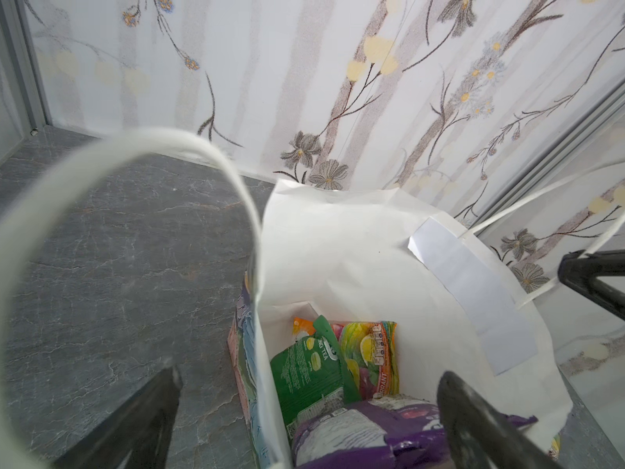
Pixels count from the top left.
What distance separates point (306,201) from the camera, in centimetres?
19.8 centimetres or so.
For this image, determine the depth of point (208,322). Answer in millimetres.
That's 359 millimetres.
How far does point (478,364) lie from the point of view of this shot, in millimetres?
About 225 millimetres from the camera.
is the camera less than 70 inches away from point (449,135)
yes
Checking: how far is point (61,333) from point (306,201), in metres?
0.315 metres
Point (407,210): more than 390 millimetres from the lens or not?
no
